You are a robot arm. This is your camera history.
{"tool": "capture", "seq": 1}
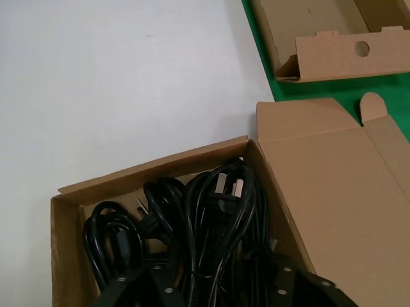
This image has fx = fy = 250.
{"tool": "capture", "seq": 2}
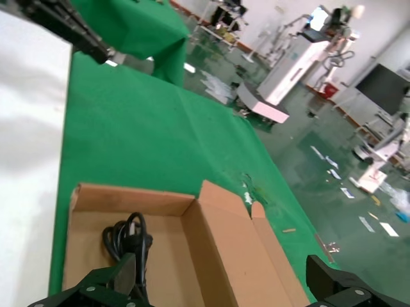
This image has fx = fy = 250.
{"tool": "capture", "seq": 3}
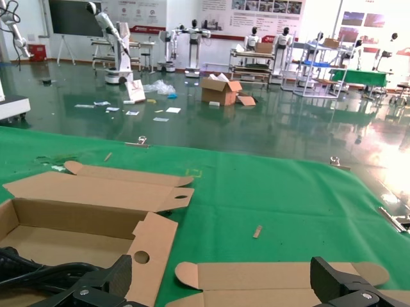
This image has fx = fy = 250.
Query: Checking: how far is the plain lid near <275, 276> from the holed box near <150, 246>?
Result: Roughly 18.2 centimetres.
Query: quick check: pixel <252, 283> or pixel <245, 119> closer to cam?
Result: It looks like pixel <252, 283> is nearer.
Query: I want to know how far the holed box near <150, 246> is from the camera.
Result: Around 32.5 centimetres.
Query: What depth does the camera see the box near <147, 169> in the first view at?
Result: Looks like 22.5 centimetres.
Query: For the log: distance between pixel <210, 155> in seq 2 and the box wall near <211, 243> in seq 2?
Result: 28.3 centimetres
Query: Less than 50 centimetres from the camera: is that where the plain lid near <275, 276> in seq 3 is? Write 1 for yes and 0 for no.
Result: 1
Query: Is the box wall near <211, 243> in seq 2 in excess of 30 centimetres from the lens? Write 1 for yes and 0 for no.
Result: 1
